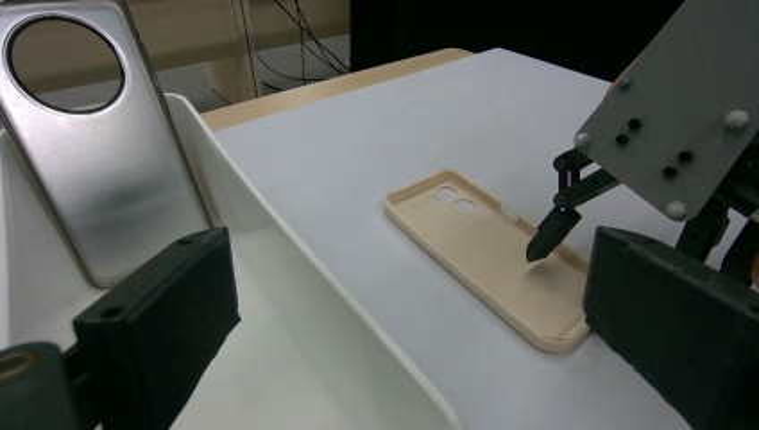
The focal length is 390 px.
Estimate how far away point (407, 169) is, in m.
0.38
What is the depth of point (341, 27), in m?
1.77
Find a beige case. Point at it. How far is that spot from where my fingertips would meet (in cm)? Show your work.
Where the fingertips would meet: pixel (412, 241), depth ≈ 11.4 cm
Beige case: pixel (444, 210), depth ≈ 32.7 cm
Forward = object depth - fingertip depth = 32.7 - 11.4 = 21.3 cm
Right of the fingertips ≈ 4.5 cm
Down from the fingertips ≈ -1.2 cm
Total distance = √(forward² + right² + down²) = √(21.3² + 4.5² + (-1.2)²) = 21.8 cm
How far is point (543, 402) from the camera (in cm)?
20.4
